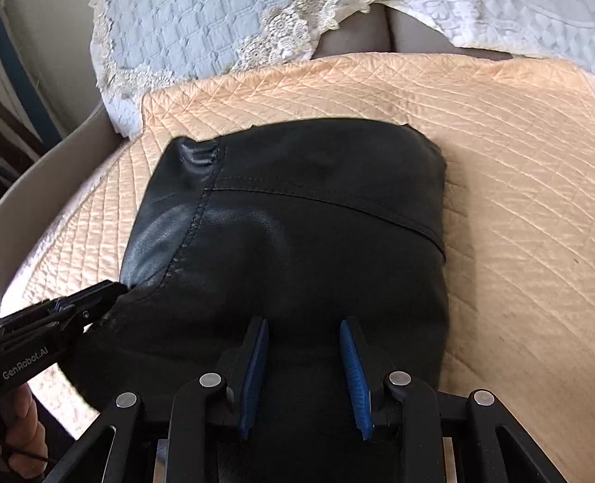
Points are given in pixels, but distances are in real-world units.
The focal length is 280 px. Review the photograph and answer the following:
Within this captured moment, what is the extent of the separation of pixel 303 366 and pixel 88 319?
0.13 m

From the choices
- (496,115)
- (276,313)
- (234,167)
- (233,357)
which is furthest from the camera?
(496,115)

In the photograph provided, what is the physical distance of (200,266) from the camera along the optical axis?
13.6cm

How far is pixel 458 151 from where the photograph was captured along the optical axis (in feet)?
0.79

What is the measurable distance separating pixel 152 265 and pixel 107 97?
0.72 meters

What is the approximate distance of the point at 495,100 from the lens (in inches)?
10.80

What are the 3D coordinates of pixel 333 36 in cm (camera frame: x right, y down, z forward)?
(5.8, -35.0, 38.5)

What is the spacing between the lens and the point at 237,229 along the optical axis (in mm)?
143

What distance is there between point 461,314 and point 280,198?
0.12m

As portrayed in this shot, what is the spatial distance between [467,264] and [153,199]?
0.723 feet

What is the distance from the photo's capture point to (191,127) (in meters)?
0.45

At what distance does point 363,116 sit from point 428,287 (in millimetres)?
269

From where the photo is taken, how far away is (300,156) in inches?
6.73

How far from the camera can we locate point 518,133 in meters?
0.23

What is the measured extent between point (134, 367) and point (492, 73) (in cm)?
54.7

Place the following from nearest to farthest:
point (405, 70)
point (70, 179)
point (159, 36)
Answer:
point (405, 70) → point (159, 36) → point (70, 179)

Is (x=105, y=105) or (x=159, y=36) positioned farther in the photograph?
(x=105, y=105)

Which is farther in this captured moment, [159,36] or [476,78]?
[159,36]

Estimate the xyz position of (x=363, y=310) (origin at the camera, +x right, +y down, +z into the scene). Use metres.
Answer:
(0.029, 0.031, 0.121)

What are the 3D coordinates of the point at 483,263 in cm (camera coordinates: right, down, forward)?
(12.4, 1.3, 15.9)

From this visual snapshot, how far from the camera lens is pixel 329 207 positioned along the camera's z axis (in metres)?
0.15

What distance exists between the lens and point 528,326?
0.398ft

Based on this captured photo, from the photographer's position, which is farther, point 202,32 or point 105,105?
point 105,105
